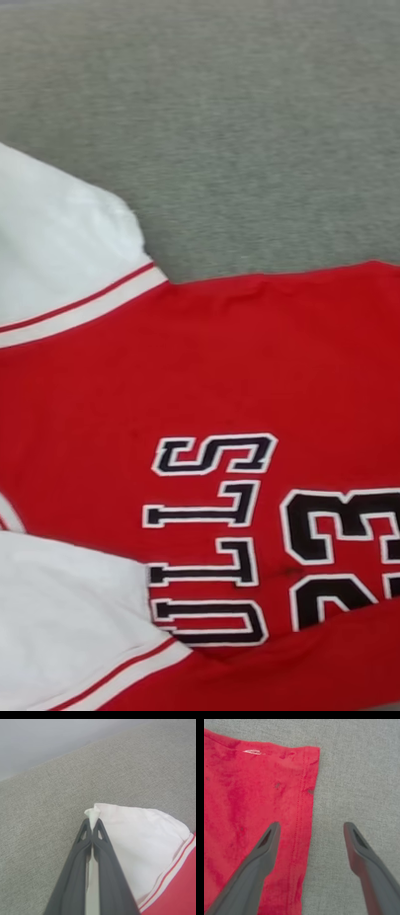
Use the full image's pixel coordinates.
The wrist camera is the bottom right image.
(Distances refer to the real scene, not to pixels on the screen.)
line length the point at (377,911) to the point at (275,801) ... 145 mm
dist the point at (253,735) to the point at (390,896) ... 210 mm
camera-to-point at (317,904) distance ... 175 mm
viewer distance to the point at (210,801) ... 170 mm
